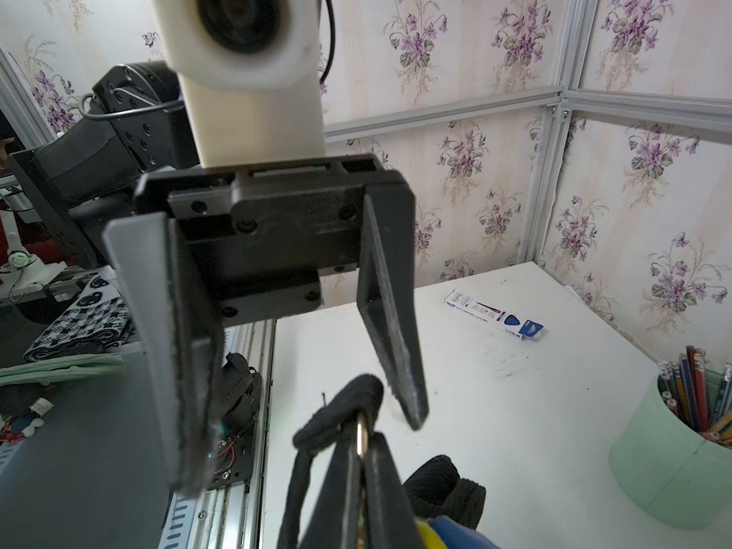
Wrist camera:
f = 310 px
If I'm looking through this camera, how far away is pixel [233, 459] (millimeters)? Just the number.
490
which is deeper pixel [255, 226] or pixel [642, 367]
pixel [642, 367]
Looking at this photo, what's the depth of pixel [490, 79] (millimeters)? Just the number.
644
